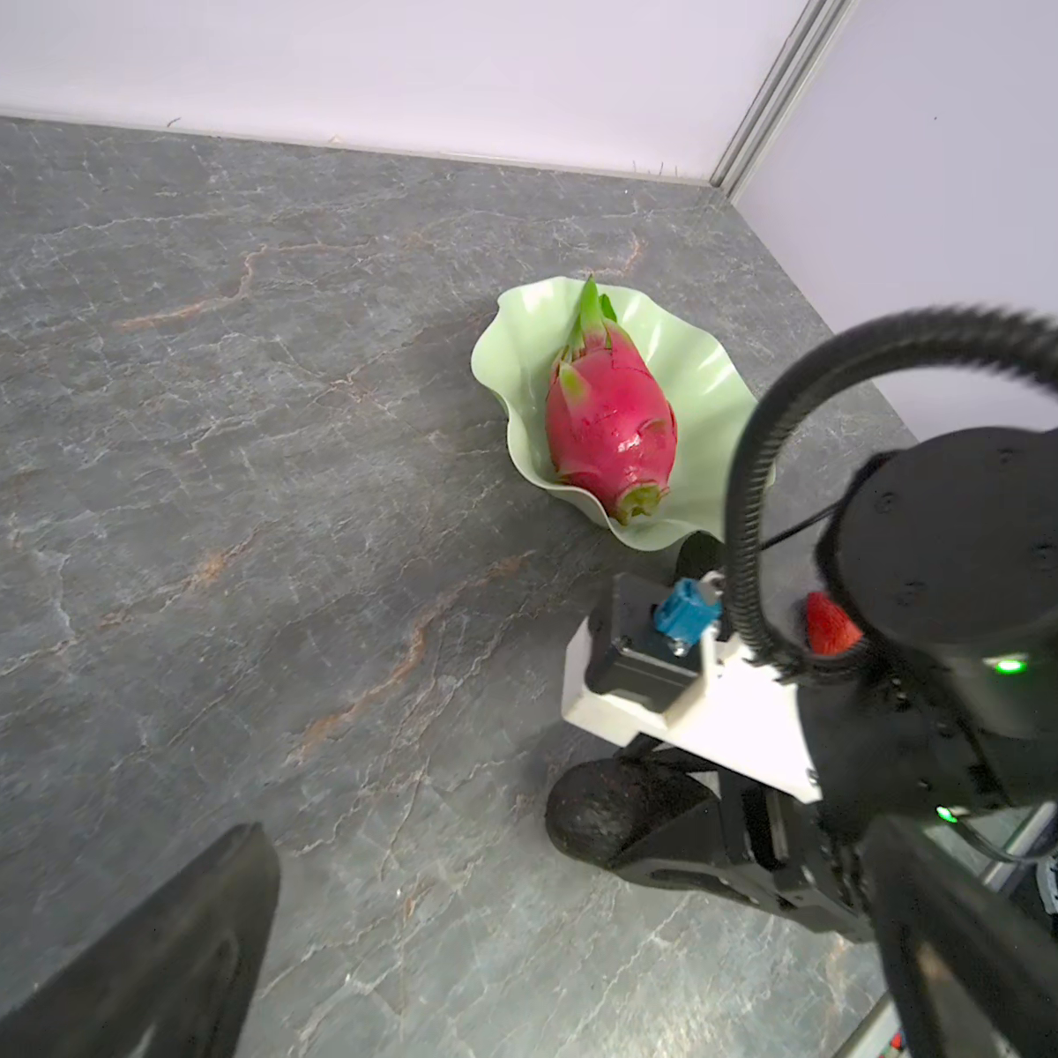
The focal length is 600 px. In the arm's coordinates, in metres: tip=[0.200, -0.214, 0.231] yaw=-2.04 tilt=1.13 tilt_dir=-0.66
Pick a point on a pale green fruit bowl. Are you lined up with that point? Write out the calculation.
Pale green fruit bowl: at (709, 394)
Going straight down, the gripper lands at: (361, 944)
Offset right in the image ≈ 0.204 m
Offset up in the image ≈ 0.345 m
Image right, in the arm's axes = (cos(yaw), sin(yaw)) = (cos(-2.04), sin(-2.04)) = (-0.452, -0.892)
Image up, in the arm's axes = (-sin(yaw), cos(yaw)) = (0.892, -0.452)
Move = offset right × image right + offset up × image up = 0.204 × (-0.452, -0.892) + 0.345 × (0.892, -0.452) = (0.216, -0.338) m
New position = tip + move = (0.200, -0.214) + (0.216, -0.338) = (0.416, -0.552) m
Distance to move = √(0.216² + (-0.338)²) = 0.401 m
Lined up (within 0.02 m)? 0.401 ≥ 0.02, so no
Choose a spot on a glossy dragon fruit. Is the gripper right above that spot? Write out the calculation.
Glossy dragon fruit: at (609, 409)
Going straight down, the gripper lands at: (361, 944)
Offset right in the image ≈ 0.091 m
Offset up in the image ≈ 0.250 m
Image right, in the arm's axes = (cos(yaw), sin(yaw)) = (cos(-2.04), sin(-2.04)) = (-0.452, -0.892)
Image up, in the arm's axes = (-sin(yaw), cos(yaw)) = (0.892, -0.452)
Move = offset right × image right + offset up × image up = 0.091 × (-0.452, -0.892) + 0.250 × (0.892, -0.452) = (0.182, -0.194) m
New position = tip + move = (0.200, -0.214) + (0.182, -0.194) = (0.382, -0.408) m
Distance to move = √(0.182² + (-0.194)²) = 0.266 m
Lined up (within 0.02 m)? 0.266 ≥ 0.02, so no
